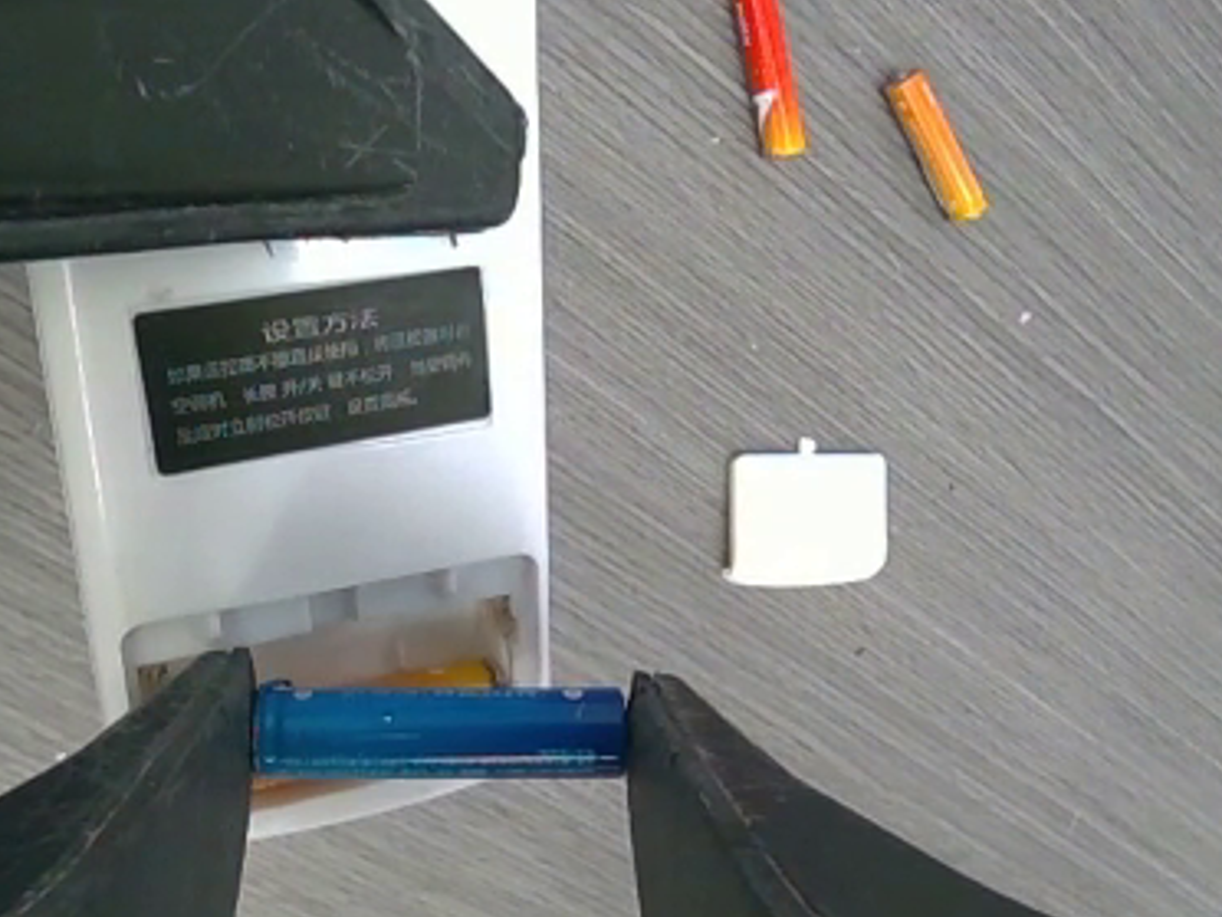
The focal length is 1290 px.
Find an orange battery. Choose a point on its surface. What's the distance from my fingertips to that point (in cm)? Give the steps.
Where the fingertips would meet: pixel (437, 696), depth ≈ 14.9 cm
Orange battery: pixel (911, 100), depth ≈ 33.3 cm
Forward = object depth - fingertip depth = 33.3 - 14.9 = 18.4 cm
Right of the fingertips ≈ 12.0 cm
Down from the fingertips ≈ -13.2 cm
Total distance = √(forward² + right² + down²) = √(18.4² + 12.0² + (-13.2)²) = 25.6 cm
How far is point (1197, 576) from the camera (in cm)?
40.6
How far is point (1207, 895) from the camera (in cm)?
43.1
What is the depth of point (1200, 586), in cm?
40.8
